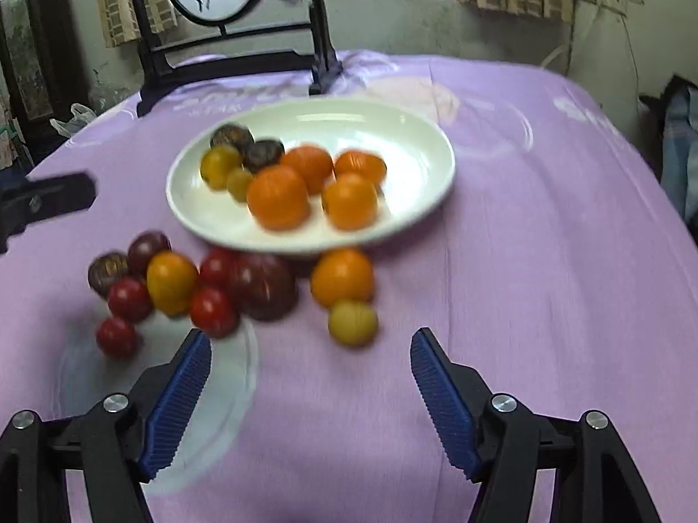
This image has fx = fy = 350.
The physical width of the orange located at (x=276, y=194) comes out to 46 mm.
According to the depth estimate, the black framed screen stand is 584 mm from the camera.
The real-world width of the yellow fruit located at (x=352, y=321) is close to 28 mm.
